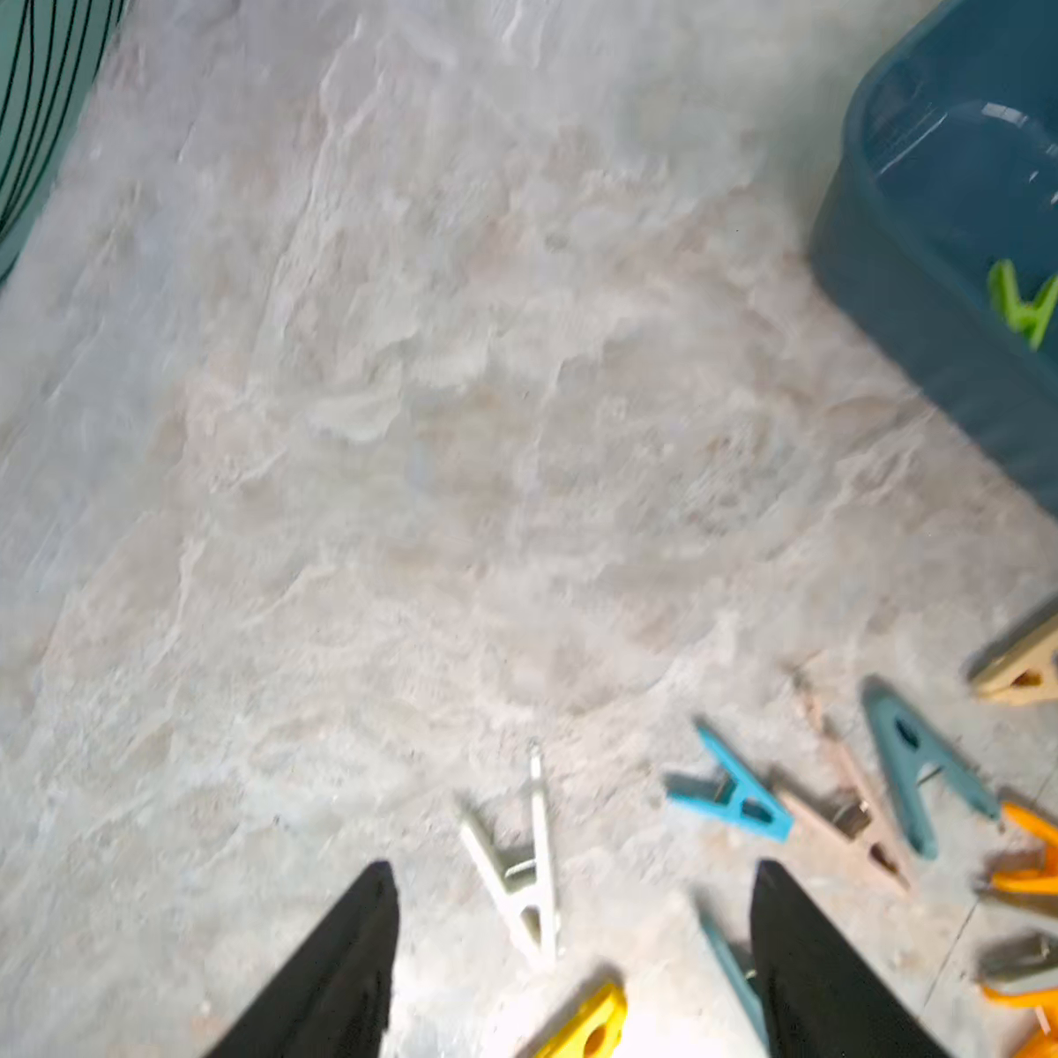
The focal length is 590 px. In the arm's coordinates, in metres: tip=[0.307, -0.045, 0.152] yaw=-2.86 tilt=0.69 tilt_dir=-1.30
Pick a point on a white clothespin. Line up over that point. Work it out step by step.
White clothespin: at (519, 869)
Where the gripper would land: (572, 755)
Offset right in the image ≈ -0.021 m
Offset up in the image ≈ -0.040 m
Image right, in the arm's axes = (cos(yaw), sin(yaw)) = (cos(-2.86), sin(-2.86)) = (-0.961, -0.278)
Image up, in the arm's axes = (-sin(yaw), cos(yaw)) = (0.278, -0.961)
Move = offset right × image right + offset up × image up = -0.021 × (-0.961, -0.278) + (-0.040) × (0.278, -0.961) = (0.009, 0.044) m
Target = tip + move = (0.307, -0.045) + (0.009, 0.044) = (0.316, -0.001) m
Length of the move = √(0.009² + 0.044²) = 0.045 m
Lined up to begin with (within 0.02 m)? 0.045 ≥ 0.02, so no
